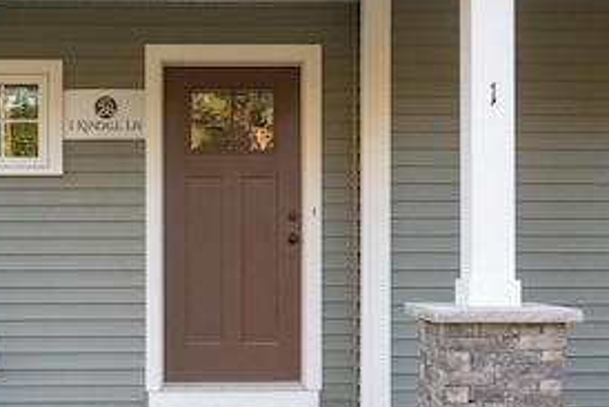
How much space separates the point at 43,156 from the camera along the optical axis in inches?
222

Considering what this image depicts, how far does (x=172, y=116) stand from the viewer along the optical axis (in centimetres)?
580

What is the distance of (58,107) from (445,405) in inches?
116

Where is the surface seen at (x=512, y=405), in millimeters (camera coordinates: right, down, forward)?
(798, 783, 3867)

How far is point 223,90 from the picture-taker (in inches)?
231

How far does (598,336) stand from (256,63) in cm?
249

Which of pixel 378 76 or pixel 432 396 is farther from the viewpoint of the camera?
pixel 378 76

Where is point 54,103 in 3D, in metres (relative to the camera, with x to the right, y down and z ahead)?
(-1.43, -0.57, 5.63)

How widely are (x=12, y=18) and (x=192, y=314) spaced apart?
78.3 inches

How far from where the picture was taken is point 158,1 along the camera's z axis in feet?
18.7

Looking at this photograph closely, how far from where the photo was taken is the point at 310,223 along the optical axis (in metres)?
5.78

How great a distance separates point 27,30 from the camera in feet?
18.6

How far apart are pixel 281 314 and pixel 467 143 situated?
2.08m

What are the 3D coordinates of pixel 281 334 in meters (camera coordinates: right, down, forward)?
(-0.14, 0.77, 5.83)

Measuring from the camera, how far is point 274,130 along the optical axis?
589 centimetres

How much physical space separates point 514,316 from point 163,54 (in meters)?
2.78

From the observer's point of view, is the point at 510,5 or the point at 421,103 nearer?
the point at 510,5

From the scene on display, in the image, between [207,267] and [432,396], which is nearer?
[432,396]

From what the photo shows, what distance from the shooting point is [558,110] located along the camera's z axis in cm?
580

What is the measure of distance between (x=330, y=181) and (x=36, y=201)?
1.70 metres

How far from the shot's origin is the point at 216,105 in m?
5.86
